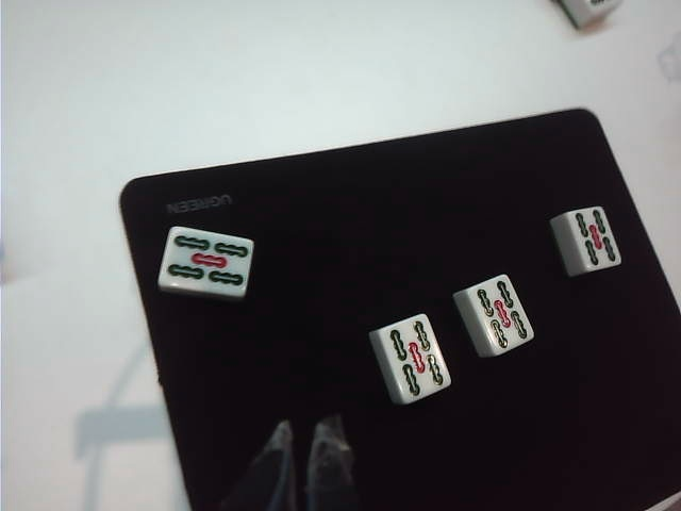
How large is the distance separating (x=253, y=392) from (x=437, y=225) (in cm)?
16.0

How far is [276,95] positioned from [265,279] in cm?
12.7

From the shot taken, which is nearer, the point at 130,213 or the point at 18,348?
the point at 18,348

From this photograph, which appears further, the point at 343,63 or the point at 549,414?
the point at 343,63

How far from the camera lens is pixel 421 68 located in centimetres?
36.3

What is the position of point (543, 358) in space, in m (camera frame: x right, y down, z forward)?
(0.128, 0.067, 0.320)

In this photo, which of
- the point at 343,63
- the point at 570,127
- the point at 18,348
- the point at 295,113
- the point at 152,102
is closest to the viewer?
the point at 18,348

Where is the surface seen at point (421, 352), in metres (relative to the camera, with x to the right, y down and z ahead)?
(0.041, 0.055, 0.276)

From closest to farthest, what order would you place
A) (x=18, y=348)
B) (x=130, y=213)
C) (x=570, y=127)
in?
(x=18, y=348) → (x=130, y=213) → (x=570, y=127)

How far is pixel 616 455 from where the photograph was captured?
316mm

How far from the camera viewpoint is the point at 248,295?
278 millimetres

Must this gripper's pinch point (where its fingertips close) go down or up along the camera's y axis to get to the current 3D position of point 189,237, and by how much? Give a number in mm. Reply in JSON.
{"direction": "up", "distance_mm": 48}

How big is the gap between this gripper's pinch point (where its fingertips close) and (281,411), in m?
0.18

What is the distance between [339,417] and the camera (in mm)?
273

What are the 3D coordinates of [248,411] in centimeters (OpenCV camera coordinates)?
(-5.5, 8.3, 26.1)

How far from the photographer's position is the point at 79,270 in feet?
0.85

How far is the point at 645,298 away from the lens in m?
0.36

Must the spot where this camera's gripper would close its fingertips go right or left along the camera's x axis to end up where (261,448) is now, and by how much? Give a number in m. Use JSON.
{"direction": "left", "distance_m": 0.038}

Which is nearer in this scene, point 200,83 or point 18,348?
point 18,348

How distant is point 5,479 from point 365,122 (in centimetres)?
28.5

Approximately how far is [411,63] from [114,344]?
27.7 centimetres

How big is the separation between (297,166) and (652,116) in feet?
1.06

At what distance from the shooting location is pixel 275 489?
81 millimetres

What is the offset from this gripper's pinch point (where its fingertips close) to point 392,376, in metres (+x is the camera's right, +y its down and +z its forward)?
(0.033, 0.029, 0.175)

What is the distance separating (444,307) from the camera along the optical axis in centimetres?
31.0

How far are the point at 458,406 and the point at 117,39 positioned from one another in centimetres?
30.8

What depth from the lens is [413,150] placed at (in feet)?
1.11
